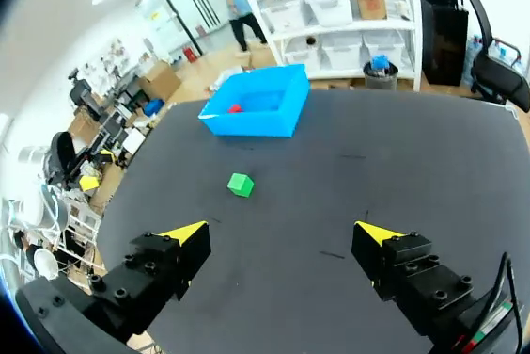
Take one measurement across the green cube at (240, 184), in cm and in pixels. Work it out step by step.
Real span ≈ 4.4 cm
Opposite edges: (229, 179), (252, 190)
Apparent span = √((252 - 229)² + (190 - 179)²) = 25 px
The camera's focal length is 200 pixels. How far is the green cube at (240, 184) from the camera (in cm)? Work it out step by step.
Depth = focal length · real span / apparent span = 200 · 4.4 / 25 = 35.2 cm
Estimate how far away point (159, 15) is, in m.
2.826
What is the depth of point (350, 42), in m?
1.278
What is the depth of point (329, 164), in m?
0.324
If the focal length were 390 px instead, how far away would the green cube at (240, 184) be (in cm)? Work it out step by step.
Depth = focal length · real span / apparent span = 390 · 4.4 / 25 = 68.6 cm
